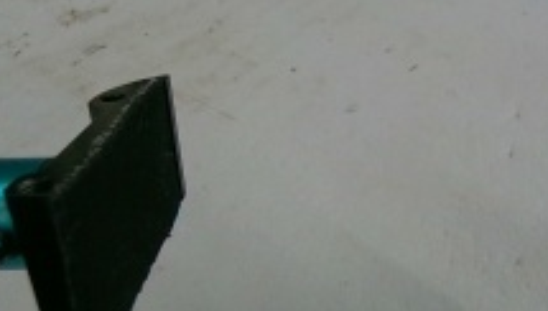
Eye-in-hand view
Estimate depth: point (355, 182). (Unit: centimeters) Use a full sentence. Measured from the camera, point (355, 182) is 16.5cm away.
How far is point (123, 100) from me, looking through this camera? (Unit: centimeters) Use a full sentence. The camera is separated from point (123, 100) by 9.6cm.
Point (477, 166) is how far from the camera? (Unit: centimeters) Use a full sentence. Looking through the camera, point (477, 166) is about 16.3cm away.
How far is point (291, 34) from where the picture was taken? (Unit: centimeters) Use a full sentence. Point (291, 34) is at a depth of 22.5cm.
